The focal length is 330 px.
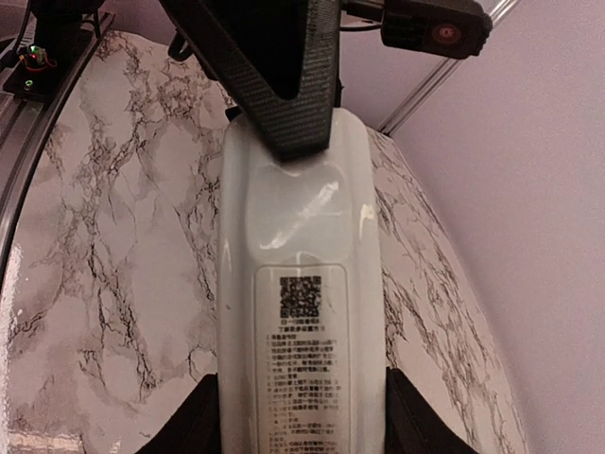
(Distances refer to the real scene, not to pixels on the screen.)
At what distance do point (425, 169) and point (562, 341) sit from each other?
506mm

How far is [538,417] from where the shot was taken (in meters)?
0.417

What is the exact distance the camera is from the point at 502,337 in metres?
0.528

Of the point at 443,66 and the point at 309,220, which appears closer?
the point at 309,220

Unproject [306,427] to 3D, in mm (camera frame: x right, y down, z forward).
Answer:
(3, 51, 71)

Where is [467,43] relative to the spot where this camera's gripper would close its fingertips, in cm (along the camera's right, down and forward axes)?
(8.8, -14.6, 4.2)

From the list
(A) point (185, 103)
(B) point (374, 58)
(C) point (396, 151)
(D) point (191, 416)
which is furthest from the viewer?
(C) point (396, 151)

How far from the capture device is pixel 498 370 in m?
0.468

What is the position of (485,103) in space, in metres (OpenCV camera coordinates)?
(0.441, -0.281, 0.632)

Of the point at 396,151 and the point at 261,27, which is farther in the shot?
the point at 396,151

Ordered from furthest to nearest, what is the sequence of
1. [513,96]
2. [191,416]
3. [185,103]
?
[513,96] → [185,103] → [191,416]

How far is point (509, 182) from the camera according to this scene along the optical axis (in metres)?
0.573

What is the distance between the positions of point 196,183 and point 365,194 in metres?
0.281

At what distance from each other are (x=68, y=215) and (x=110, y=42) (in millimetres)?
343

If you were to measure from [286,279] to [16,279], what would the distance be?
0.228 m

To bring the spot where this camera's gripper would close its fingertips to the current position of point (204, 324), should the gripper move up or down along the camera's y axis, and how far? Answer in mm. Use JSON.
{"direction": "down", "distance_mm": 31}

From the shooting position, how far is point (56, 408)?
15.0 centimetres

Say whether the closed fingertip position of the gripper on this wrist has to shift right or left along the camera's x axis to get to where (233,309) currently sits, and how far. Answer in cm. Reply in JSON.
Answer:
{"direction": "left", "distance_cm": 1.9}

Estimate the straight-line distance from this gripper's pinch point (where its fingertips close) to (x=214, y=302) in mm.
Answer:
193

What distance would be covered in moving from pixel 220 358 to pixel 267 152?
2.39 inches

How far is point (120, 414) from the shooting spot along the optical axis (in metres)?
0.174

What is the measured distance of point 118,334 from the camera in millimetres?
208

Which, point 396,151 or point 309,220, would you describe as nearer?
point 309,220

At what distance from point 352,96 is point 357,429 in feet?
2.626

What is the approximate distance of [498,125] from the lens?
601mm

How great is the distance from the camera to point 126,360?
0.200 meters

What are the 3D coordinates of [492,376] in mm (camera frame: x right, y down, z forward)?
(338, 260, 446)
